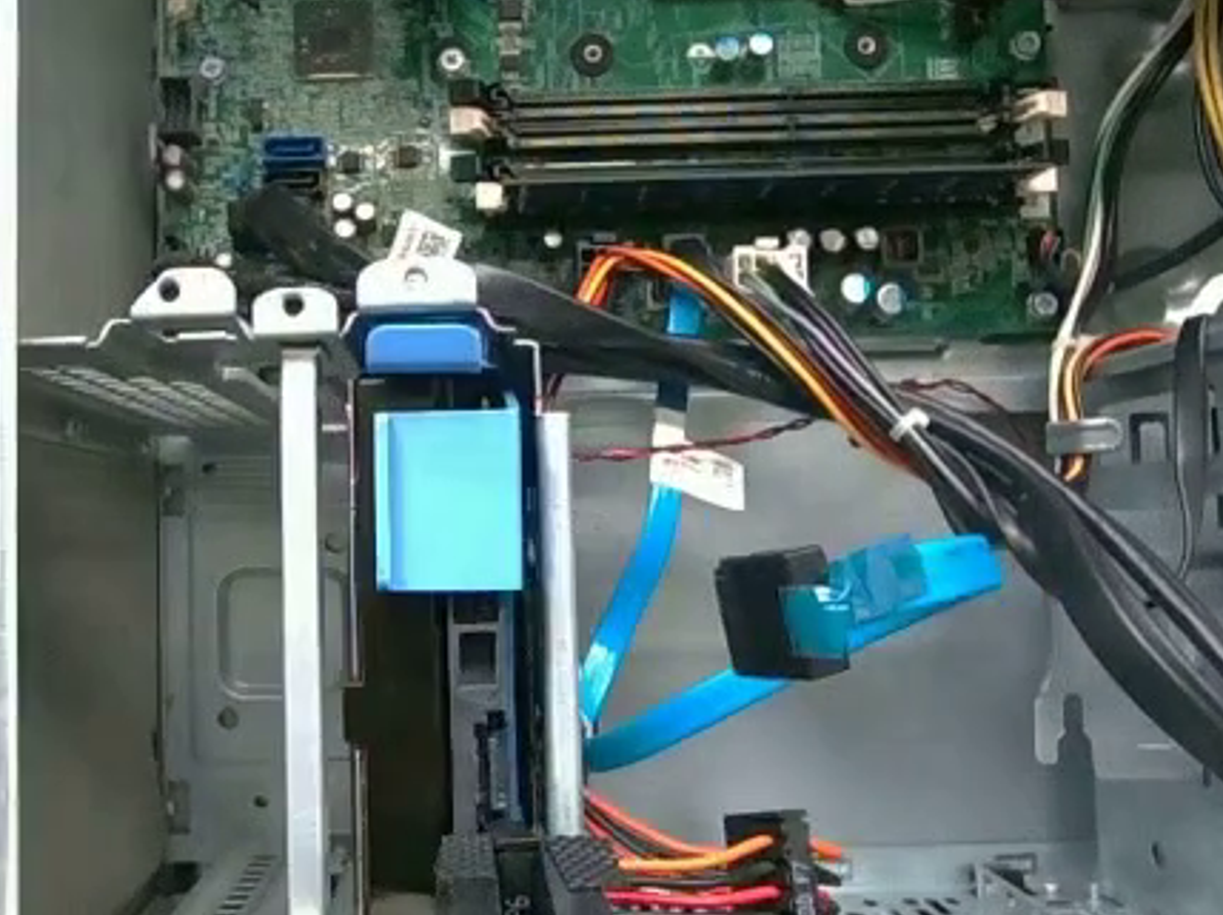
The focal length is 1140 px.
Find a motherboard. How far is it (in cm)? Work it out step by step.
Location: (500, 7)
Edge pixels: (161, 49), (1047, 49)
Size in pixels = 1047 − 161 = 886 px
Actual size ≈ 24.2 cm
Distance = focal length × actual size / size in pixels = 1140 × 24.2 / 886 = 31.1 cm
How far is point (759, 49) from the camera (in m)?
0.301
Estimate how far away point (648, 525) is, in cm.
25.0
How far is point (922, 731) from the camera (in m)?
0.313
